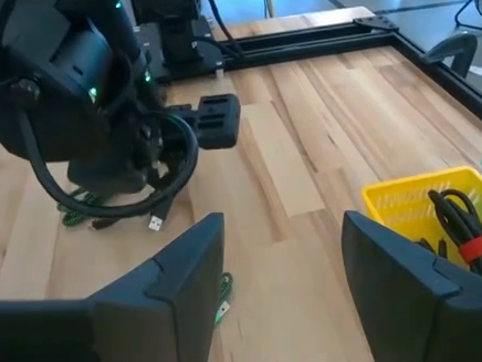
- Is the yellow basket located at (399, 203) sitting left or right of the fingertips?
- Right.
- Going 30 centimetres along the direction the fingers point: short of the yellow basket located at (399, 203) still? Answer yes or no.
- No.
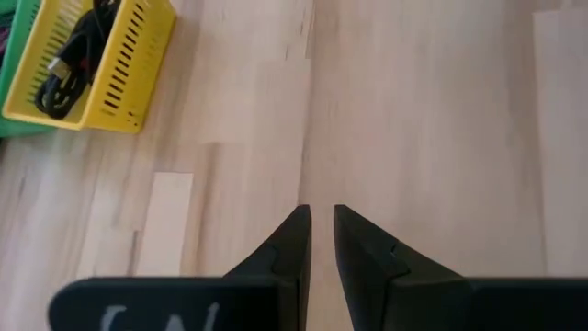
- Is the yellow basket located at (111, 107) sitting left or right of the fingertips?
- Left.
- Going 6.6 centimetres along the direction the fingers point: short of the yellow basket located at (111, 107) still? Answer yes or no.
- Yes.
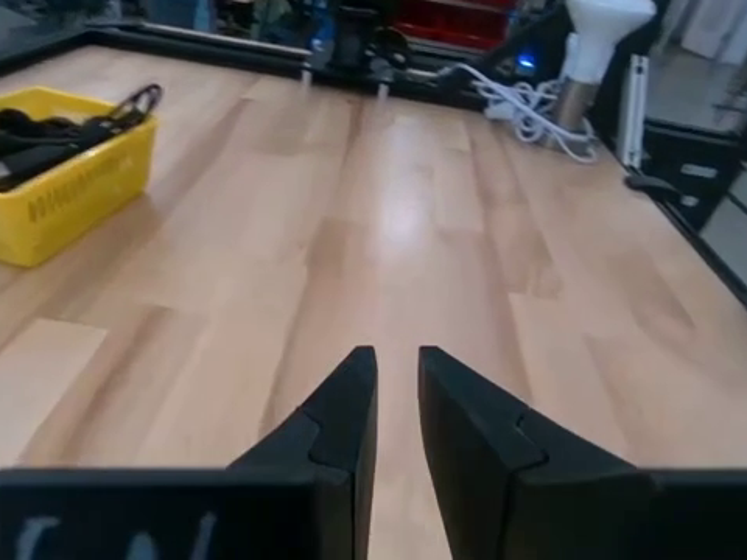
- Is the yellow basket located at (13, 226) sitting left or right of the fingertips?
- Left.
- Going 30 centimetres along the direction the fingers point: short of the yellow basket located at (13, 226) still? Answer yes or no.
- No.
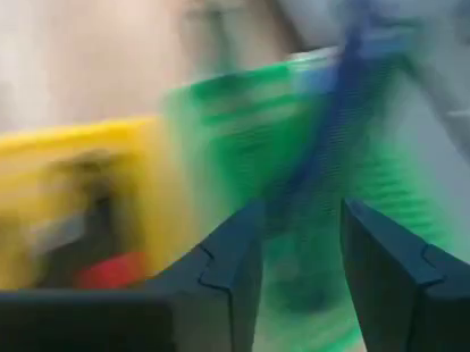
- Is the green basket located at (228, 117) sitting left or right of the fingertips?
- Left.
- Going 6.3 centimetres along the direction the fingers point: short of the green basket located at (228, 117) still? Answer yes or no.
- Yes.
